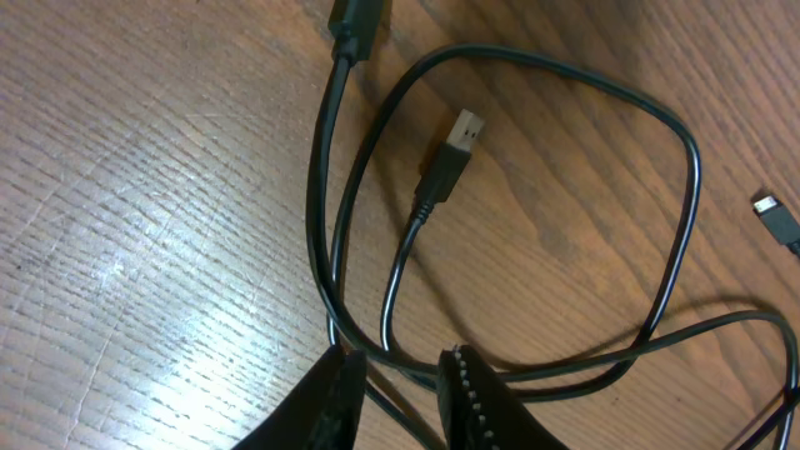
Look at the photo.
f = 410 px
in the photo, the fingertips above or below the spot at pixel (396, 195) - below
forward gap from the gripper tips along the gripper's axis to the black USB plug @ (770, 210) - 10.0 cm
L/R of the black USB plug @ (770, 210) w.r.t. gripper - right
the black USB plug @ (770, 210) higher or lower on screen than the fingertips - higher
